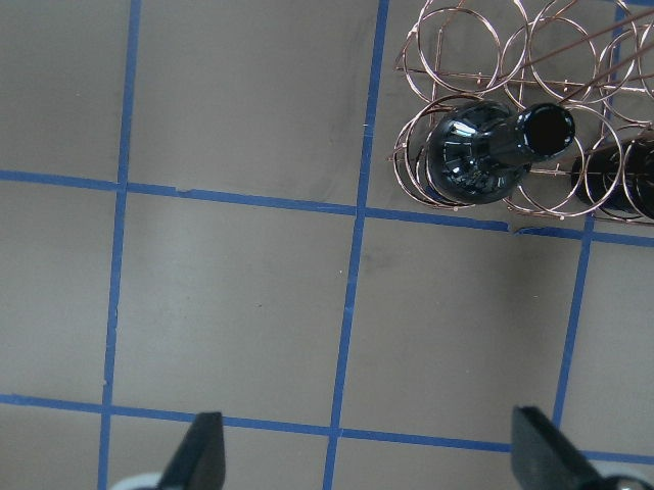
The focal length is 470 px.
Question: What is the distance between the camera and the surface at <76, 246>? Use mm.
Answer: 487 millimeters, roughly.

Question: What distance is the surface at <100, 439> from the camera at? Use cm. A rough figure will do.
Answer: Roughly 51 centimeters from the viewpoint.

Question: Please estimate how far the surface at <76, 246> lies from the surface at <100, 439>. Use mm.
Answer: It comes to 211 millimeters.

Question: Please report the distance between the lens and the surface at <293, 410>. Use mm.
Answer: 508 millimeters.

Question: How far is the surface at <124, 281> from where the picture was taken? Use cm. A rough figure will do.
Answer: Approximately 49 centimeters.

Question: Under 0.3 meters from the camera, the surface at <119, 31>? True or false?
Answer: False.

